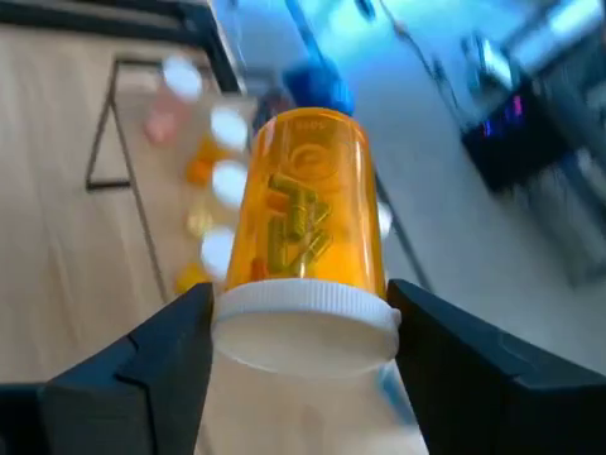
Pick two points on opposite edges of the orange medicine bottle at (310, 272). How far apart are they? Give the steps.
Real span ≈ 7.7 cm
Opposite edges: (301, 374), (327, 110)
Span in pixels = √((327 − 301)² + (374 − 110)²) = 265 px
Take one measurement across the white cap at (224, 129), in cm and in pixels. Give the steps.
Real span ≈ 2.5 cm
Opposite edges: (211, 129), (248, 129)
Span in pixels = 248 − 211 = 37 px
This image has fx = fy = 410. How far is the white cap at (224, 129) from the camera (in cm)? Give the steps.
Distance = focal length × real span / span in pixels = 410 × 2.5 / 37 = 27.7 cm
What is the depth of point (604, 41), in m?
2.278
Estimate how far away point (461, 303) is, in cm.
193.4
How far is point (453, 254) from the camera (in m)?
2.060
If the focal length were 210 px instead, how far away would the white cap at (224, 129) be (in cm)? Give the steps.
Distance = focal length × real span / span in pixels = 210 × 2.5 / 37 = 14.2 cm
